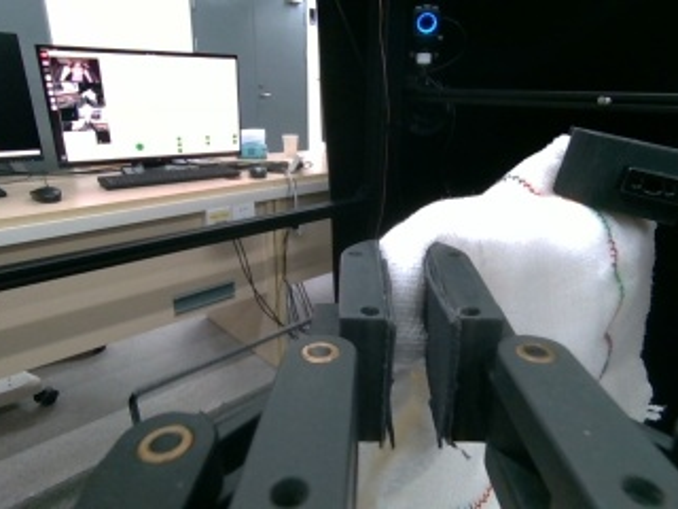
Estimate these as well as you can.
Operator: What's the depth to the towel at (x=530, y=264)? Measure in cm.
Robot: Around 13.7 centimeters
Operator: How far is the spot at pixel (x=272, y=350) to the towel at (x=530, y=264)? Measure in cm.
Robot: Around 173.4 centimeters
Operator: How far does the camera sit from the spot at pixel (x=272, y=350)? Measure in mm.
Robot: Around 1800 millimeters
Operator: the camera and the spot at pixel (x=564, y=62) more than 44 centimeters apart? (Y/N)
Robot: Y
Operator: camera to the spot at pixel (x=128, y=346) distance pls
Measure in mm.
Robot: Around 1938 millimeters
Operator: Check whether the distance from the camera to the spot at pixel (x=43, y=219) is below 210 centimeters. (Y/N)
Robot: Y
